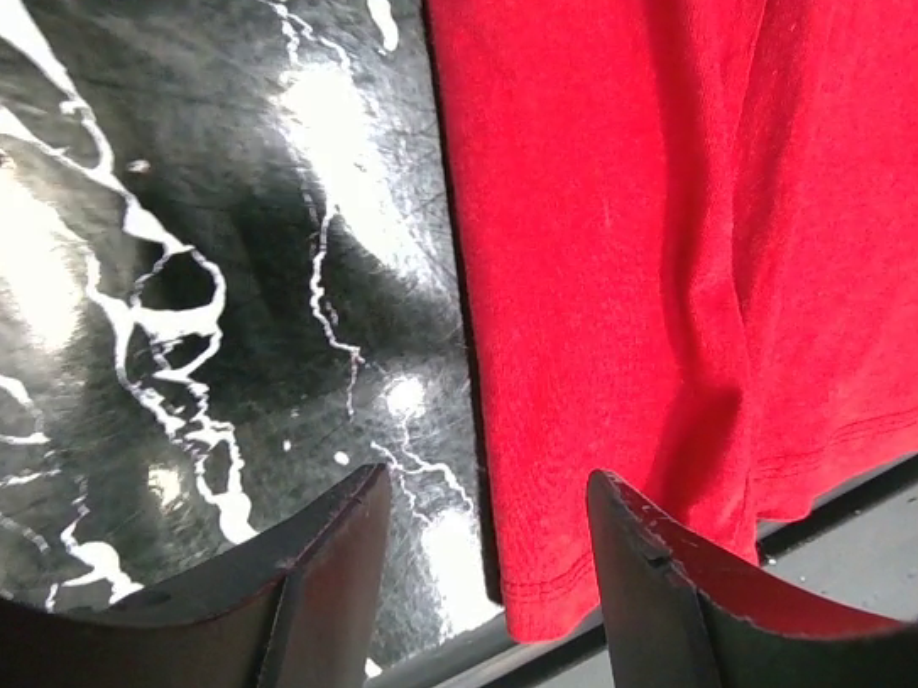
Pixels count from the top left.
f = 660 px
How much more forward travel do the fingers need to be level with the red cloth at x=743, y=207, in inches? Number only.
3.5
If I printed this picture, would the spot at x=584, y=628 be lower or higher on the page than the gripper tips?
Lower.
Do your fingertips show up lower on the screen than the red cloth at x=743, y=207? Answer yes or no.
Yes.
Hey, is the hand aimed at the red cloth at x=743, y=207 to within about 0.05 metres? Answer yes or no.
No.
